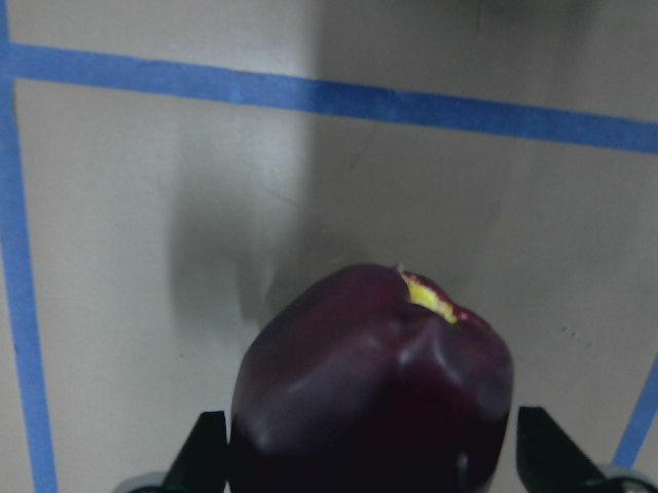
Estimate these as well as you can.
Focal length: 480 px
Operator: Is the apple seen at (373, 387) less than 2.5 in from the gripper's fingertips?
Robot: yes
